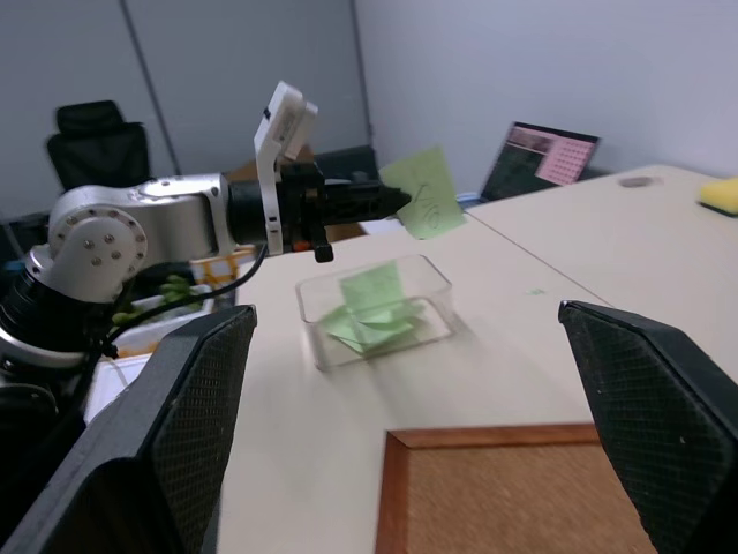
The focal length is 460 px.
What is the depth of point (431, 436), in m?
0.329
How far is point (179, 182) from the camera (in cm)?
31.6
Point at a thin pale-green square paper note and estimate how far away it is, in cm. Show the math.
Pixel: (426, 208)
Edges: (409, 157), (440, 235)
Size in the image = sqrt((440 - 409)^2 + (235 - 157)^2) = 84 px
True size: about 6.9 cm
Depth = focal length * true size / size in the image = 460 * 6.9 / 84 = 37.8 cm
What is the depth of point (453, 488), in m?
0.289
